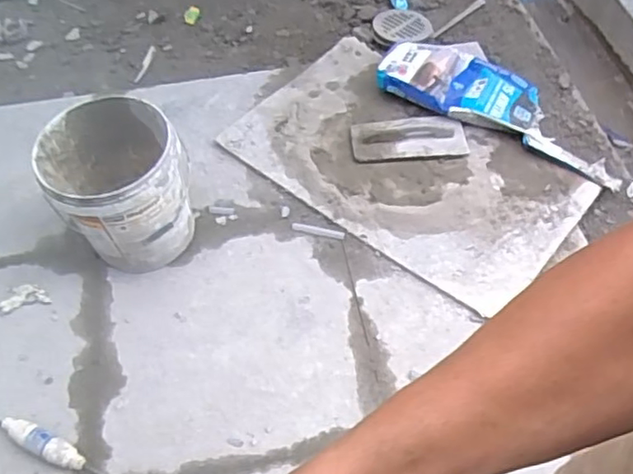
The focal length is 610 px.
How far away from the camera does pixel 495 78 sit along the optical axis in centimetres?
174.0

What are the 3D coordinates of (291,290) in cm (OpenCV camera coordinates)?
(-5.8, 12.4, 141.0)

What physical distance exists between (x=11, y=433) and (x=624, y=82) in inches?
80.55

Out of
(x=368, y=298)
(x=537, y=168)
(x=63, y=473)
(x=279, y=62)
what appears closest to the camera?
(x=63, y=473)

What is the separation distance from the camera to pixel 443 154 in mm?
1620

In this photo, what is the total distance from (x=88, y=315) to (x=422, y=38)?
50.30 inches

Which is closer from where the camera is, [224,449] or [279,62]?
[224,449]

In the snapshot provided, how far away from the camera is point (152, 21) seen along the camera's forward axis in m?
2.02

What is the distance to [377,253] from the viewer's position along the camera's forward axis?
145.9 cm

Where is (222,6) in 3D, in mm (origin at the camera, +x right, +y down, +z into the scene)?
(-319, -779, 2053)

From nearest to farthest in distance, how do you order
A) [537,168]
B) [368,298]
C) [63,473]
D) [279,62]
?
[63,473]
[368,298]
[537,168]
[279,62]

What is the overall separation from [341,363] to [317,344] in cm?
6.8

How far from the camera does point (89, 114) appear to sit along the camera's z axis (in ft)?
4.31

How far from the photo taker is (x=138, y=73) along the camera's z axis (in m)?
1.84

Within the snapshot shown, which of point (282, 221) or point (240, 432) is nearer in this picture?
point (240, 432)

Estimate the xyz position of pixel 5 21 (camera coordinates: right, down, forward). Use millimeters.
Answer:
(-1012, -701, 1973)

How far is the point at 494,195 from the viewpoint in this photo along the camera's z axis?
5.034ft

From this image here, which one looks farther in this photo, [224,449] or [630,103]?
[630,103]

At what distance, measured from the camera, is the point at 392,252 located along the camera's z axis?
1454 mm

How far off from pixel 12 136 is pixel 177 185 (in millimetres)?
691

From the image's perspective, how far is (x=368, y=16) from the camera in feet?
6.58

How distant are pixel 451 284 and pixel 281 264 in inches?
15.76

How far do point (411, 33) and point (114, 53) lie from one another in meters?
0.95
